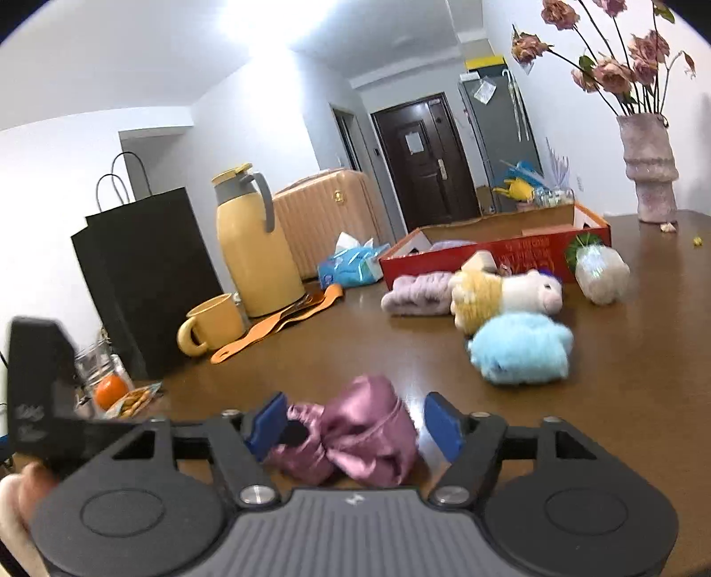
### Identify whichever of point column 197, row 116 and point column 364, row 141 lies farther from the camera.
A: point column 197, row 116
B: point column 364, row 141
B

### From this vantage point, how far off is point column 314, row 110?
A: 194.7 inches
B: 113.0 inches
B

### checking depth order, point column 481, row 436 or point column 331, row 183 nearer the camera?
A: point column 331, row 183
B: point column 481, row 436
B

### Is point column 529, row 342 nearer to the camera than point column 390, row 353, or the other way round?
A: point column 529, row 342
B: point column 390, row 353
A

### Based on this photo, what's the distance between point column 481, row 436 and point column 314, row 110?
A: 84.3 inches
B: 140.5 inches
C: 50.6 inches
B

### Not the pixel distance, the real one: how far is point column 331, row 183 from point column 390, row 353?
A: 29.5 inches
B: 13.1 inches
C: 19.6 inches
C

